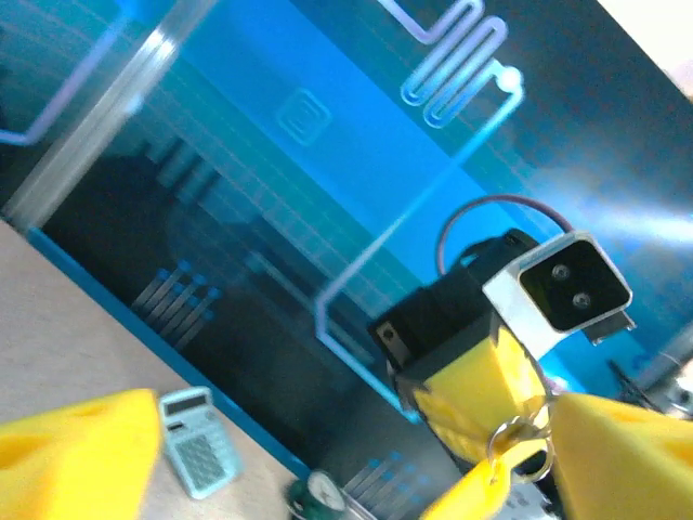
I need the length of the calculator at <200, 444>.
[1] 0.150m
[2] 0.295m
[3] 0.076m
[1]
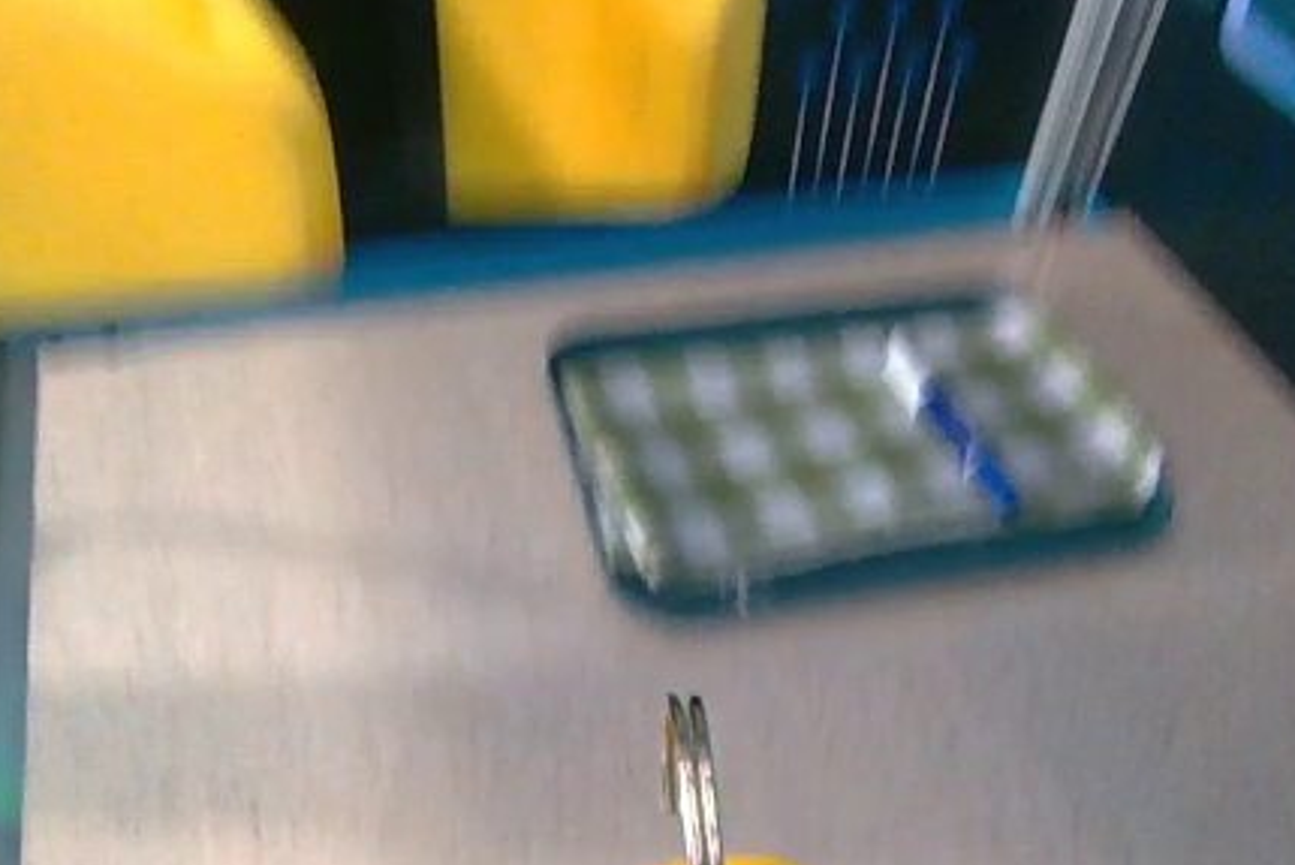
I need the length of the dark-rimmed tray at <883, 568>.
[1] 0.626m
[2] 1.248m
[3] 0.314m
[3]
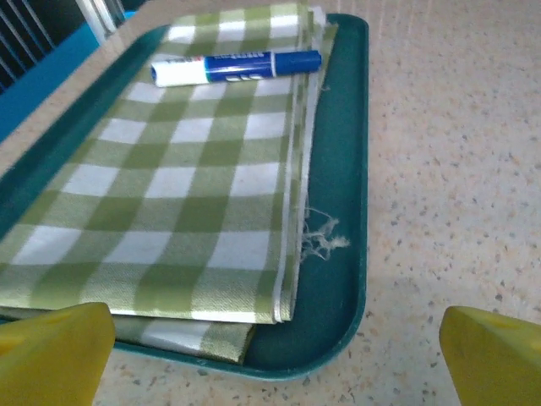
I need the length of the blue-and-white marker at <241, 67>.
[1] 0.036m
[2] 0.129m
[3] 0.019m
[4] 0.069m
[2]
